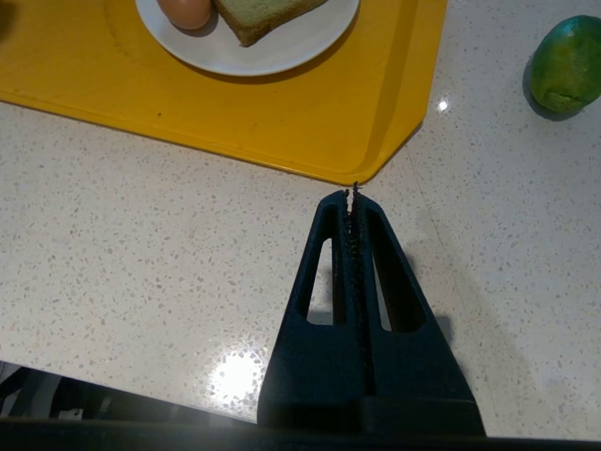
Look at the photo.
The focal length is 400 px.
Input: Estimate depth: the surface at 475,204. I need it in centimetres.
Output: ~33.0 cm.
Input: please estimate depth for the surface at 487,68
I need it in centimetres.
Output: ~35.8 cm.
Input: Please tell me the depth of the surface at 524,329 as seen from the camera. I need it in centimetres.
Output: ~30.7 cm.
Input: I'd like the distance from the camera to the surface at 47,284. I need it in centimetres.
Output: ~30.9 cm.
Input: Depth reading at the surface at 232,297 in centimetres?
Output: ~30.9 cm.
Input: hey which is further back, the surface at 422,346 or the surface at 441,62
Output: The surface at 441,62.
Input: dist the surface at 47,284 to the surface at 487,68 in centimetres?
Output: ~40.7 cm.
